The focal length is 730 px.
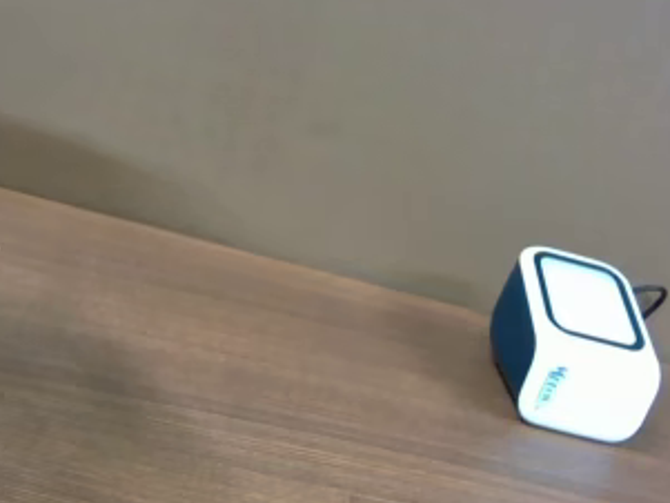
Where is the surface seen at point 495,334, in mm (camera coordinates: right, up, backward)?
(120, -65, -576)

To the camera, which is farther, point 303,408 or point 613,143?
point 613,143

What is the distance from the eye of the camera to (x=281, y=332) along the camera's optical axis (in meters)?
0.51

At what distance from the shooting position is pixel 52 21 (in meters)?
0.54

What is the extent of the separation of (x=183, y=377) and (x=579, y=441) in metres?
0.27

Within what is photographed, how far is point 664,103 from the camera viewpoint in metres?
0.60

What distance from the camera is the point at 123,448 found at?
35.3cm

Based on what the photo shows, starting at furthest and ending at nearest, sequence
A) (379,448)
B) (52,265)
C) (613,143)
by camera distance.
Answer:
(613,143) > (52,265) > (379,448)

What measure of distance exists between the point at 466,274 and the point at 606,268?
11.5 cm

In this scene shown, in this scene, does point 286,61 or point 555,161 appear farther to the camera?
point 555,161

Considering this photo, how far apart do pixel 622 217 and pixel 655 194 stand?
0.095 ft

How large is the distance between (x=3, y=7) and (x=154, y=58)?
0.12 metres

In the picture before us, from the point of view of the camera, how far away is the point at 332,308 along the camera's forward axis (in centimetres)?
57.3

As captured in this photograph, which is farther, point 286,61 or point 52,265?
point 286,61

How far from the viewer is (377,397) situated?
479 mm

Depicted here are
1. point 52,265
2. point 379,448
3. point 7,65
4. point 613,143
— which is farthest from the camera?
point 613,143

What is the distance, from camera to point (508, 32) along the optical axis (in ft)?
1.87

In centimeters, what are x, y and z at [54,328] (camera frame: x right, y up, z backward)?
(-17.5, -4.8, -42.9)

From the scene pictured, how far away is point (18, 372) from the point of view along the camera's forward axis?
378 millimetres

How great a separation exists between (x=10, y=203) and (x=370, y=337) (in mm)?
308

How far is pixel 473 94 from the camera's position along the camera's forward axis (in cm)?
58.8

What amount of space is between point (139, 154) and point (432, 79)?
24.0cm

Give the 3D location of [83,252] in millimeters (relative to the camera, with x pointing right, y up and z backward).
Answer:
(-190, 0, -527)
